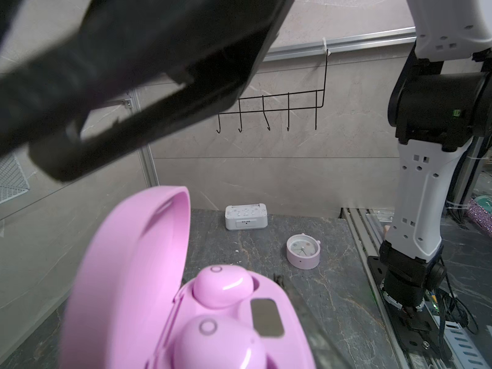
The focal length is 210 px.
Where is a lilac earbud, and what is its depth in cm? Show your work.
Pixel: (213, 285)
Edges: (192, 288), (253, 285)
Size in the image = sqrt((253 - 192)^2 + (288 - 285)^2) = 61 px
Actual size: about 2.0 cm
Distance from the camera = focal length * actual size / size in the image = 210 * 2.0 / 61 = 6.9 cm
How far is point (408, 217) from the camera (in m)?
0.326
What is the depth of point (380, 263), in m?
0.501
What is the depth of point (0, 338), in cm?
41.8
